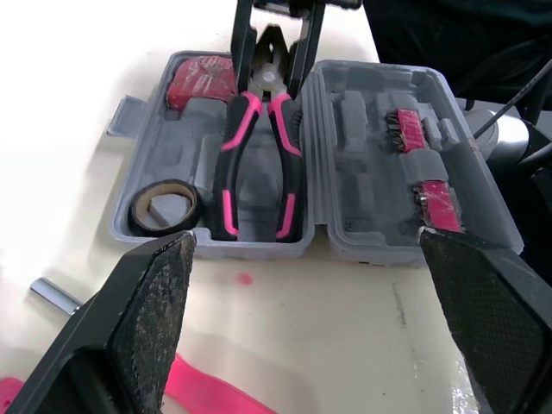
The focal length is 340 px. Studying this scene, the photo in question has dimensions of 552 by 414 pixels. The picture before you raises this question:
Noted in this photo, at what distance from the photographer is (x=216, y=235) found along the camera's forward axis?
0.198 meters

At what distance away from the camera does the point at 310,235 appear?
0.194 m

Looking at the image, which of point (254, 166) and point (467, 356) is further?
point (254, 166)

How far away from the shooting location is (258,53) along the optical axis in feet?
0.744

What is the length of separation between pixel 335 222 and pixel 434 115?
15.3cm

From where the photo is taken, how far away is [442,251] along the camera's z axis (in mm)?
90

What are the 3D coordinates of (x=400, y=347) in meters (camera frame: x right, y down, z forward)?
(0.064, 0.075, 0.179)

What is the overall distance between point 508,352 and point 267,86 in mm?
197

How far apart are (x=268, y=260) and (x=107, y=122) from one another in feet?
0.572

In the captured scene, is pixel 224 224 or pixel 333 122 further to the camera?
pixel 333 122

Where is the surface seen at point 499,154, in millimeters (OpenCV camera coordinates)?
(244, -56, 374)

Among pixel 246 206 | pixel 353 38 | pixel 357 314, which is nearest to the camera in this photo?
pixel 357 314

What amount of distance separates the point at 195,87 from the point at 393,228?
186mm

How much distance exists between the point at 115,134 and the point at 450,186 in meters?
0.238

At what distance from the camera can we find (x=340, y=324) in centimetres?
18.4

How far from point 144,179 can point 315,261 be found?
123mm

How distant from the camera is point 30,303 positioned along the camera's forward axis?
17.8 centimetres

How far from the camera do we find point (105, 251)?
200 millimetres

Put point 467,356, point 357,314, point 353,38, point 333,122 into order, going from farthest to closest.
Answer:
point 353,38 > point 333,122 > point 357,314 > point 467,356

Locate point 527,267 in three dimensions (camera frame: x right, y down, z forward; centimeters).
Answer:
(5.1, 1.3, 6.9)

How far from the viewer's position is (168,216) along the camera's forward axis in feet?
0.681

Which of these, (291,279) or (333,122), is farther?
(333,122)

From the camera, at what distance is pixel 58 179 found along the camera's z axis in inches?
9.06
